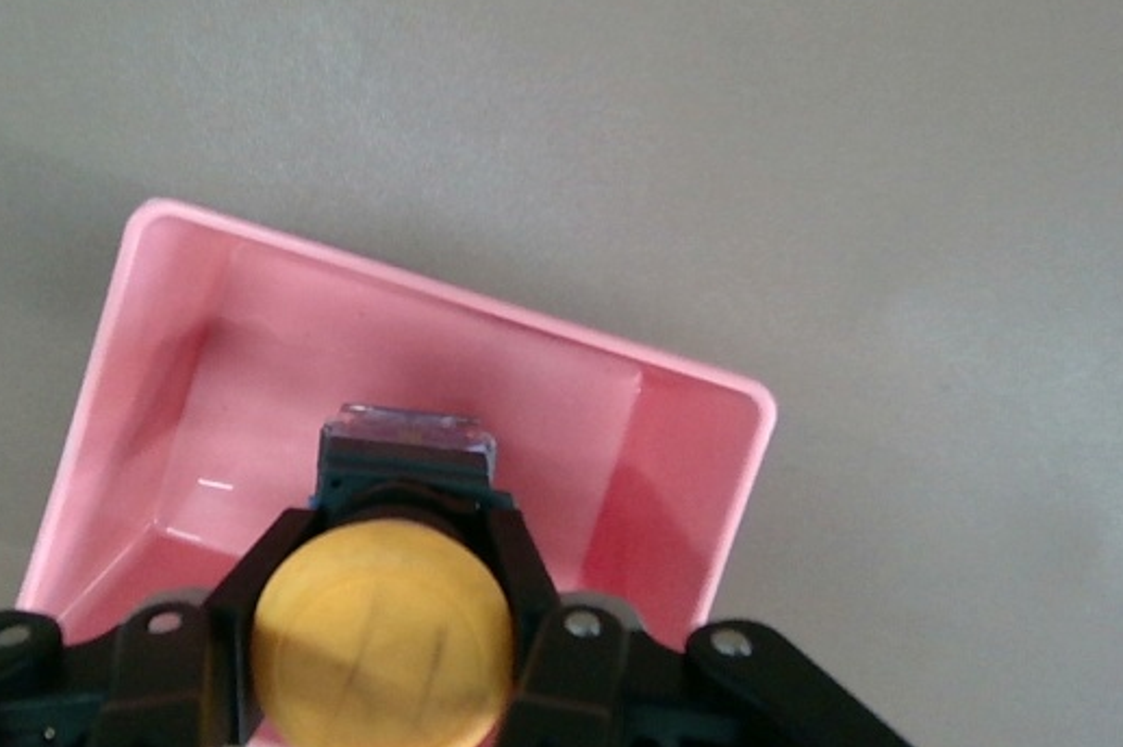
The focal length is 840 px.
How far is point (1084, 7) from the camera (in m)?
0.26
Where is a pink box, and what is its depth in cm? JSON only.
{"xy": [242, 331], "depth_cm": 24.9}
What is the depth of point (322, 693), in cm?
12.2
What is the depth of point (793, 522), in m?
0.26
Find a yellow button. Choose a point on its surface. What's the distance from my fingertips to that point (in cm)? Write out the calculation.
Where the fingertips would meet: at (406, 559), depth ≈ 16.4 cm
Yellow button: at (381, 624), depth ≈ 12.2 cm
Ahead = object depth - fingertip depth = 12.2 - 16.4 = -4.2 cm
Right of the fingertips ≈ -0.1 cm
Down from the fingertips ≈ -0.6 cm
Straight-line distance = √(ahead² + right² + down²) = √((-4.2)² + (-0.1)² + (-0.6)²) = 4.2 cm
